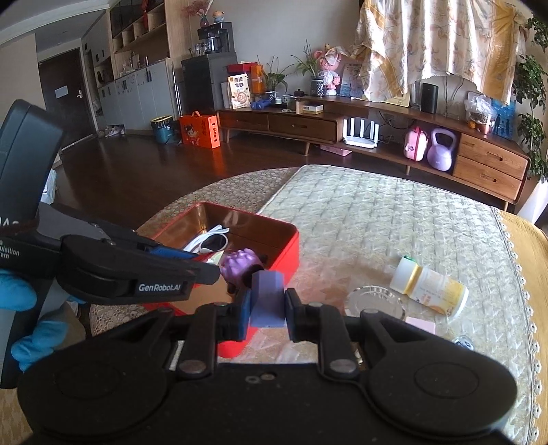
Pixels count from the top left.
Question: Taking depth into account, what's the distance between pixel (337, 278) and the purple block at (267, 301) in centimetres? Number only.
Answer: 23.4

Question: How far away from the viewer does the purple block at (267, 301) sit in centimetres? Number only.
Answer: 13.2

Question: What's the length of the vector from pixel (473, 298) to pixel (65, 236) in centimetres? Number only.
Answer: 45.0

